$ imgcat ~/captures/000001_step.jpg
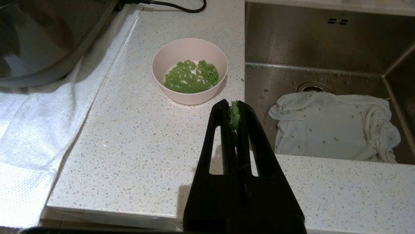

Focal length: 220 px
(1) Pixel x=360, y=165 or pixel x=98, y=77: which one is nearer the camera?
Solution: Pixel x=360, y=165.
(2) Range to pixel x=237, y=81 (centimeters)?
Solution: About 38 centimetres.
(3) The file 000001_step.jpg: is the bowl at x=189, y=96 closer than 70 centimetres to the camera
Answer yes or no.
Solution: Yes.
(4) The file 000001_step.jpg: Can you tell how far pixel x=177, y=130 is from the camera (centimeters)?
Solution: About 33 centimetres.
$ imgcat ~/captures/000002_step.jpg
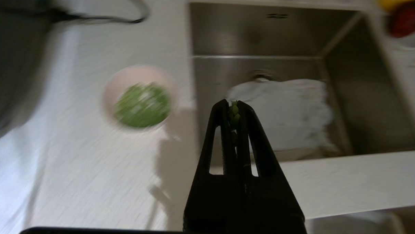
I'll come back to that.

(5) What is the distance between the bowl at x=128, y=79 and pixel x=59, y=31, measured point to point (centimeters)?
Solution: About 18 centimetres.
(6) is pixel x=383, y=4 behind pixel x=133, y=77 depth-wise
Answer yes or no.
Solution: Yes.
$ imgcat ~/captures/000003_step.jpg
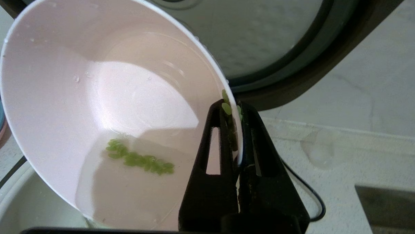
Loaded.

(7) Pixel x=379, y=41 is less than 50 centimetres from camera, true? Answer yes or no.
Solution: Yes.
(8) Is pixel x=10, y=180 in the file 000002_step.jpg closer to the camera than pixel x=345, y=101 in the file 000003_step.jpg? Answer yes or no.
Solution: Yes.
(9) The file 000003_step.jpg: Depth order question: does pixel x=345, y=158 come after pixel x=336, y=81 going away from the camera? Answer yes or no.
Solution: Yes.
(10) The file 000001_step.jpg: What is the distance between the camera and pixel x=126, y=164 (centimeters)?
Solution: About 30 centimetres.
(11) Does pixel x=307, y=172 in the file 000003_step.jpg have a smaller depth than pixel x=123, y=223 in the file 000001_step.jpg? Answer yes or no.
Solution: No.
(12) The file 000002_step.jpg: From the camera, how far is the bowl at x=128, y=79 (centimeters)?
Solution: About 39 centimetres.
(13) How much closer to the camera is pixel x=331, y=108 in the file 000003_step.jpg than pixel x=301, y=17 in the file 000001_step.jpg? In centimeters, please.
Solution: 12 centimetres.
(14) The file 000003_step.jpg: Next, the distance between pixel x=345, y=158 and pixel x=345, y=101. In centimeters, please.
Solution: About 14 centimetres.
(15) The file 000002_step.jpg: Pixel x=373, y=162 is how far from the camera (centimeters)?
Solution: About 40 centimetres.
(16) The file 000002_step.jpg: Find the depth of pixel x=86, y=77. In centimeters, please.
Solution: About 40 centimetres.
